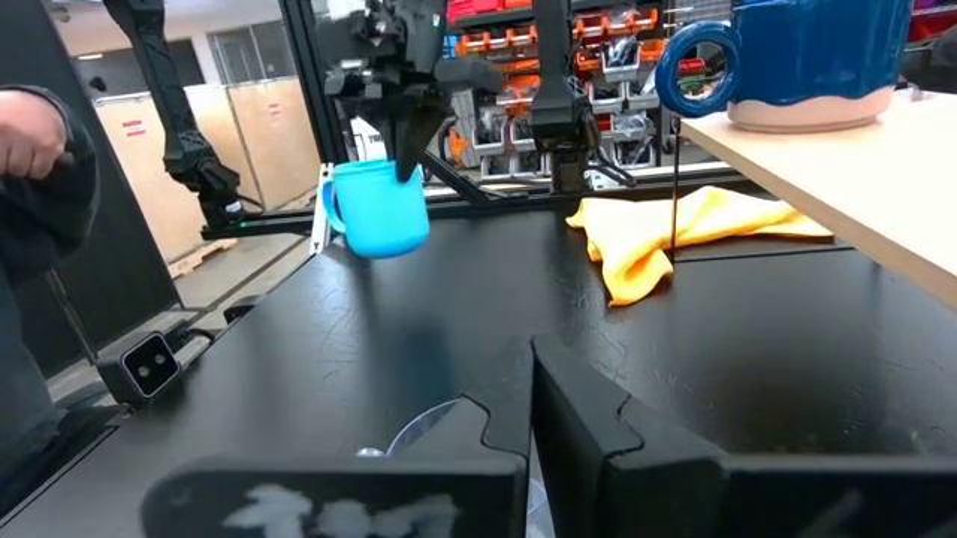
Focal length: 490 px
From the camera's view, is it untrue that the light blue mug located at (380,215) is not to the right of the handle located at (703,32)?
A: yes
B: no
B: no
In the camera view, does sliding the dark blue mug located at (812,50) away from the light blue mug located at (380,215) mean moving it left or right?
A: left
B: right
B: right
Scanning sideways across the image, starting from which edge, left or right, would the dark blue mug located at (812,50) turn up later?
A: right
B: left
B: left
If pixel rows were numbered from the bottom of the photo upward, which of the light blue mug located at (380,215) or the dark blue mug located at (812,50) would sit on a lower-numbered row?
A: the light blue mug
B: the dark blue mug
A: the light blue mug
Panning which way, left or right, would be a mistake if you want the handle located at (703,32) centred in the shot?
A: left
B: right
A: left
